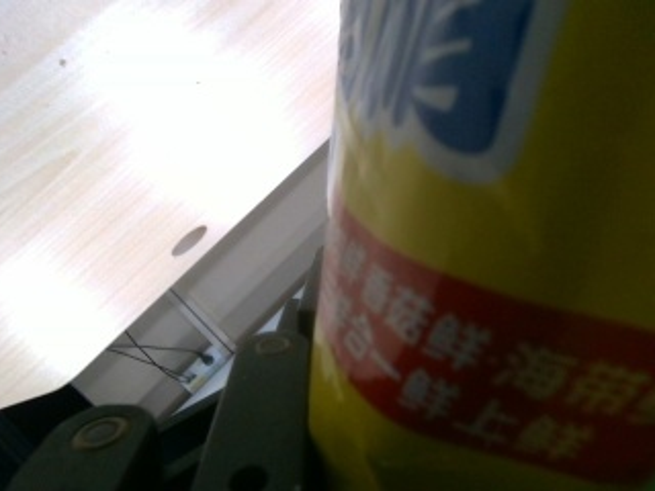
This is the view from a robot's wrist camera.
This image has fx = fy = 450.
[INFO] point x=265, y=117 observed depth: 40 centimetres
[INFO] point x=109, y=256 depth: 35 centimetres
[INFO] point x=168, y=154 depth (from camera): 32 centimetres
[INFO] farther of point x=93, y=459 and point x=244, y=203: point x=244, y=203
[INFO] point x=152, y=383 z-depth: 99 centimetres
